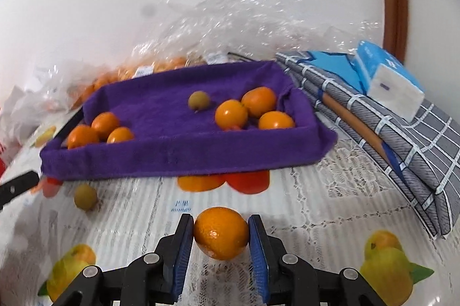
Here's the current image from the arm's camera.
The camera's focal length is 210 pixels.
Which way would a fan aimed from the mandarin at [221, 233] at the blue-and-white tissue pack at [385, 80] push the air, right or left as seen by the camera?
Right.
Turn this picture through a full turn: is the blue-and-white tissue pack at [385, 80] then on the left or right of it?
Right.
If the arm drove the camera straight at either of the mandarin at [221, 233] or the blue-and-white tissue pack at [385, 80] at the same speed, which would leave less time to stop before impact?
The mandarin.
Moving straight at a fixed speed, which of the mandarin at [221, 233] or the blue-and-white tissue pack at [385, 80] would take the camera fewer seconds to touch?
The mandarin.
